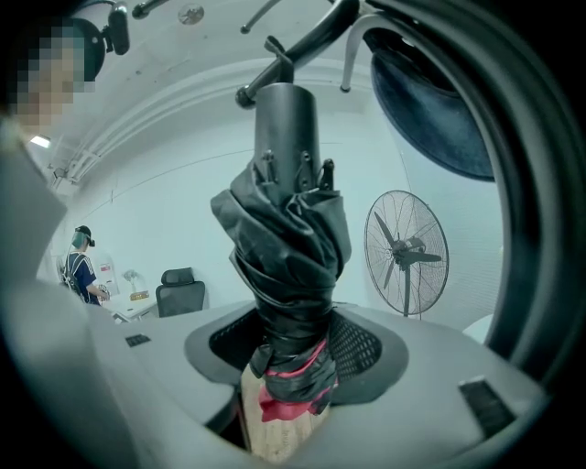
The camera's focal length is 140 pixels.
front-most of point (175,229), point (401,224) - point (401,224)
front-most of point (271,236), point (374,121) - point (271,236)
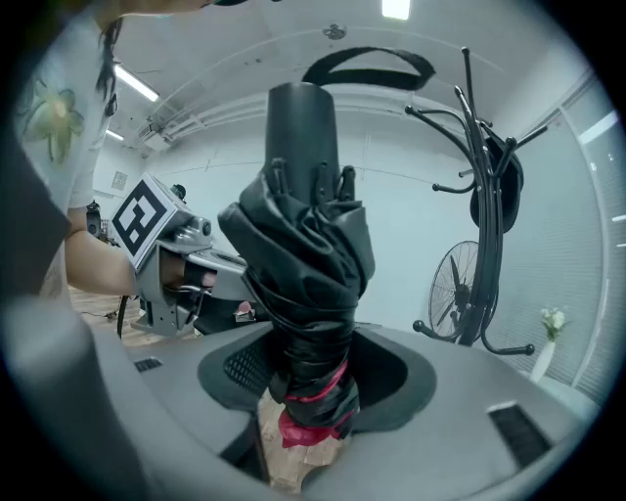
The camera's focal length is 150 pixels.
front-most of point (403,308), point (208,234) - point (208,234)
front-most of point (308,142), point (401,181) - point (308,142)
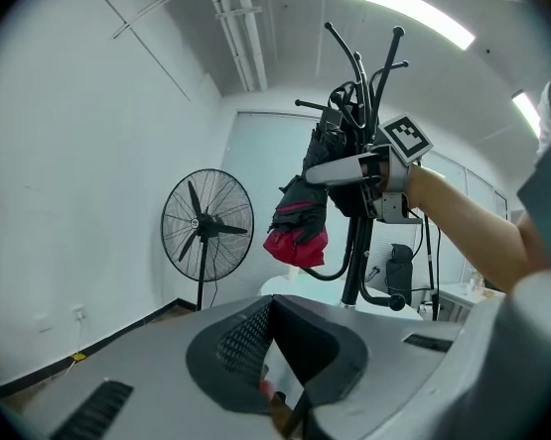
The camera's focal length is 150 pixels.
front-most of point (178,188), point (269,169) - point (178,188)
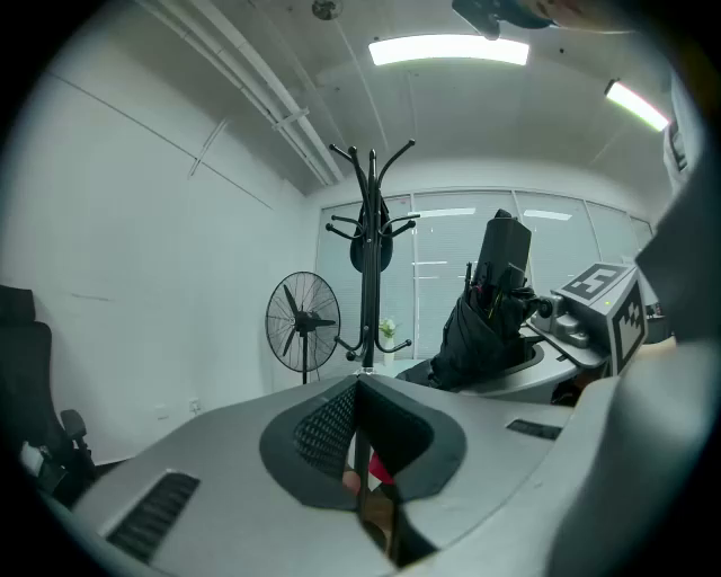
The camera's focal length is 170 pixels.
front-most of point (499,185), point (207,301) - point (207,301)
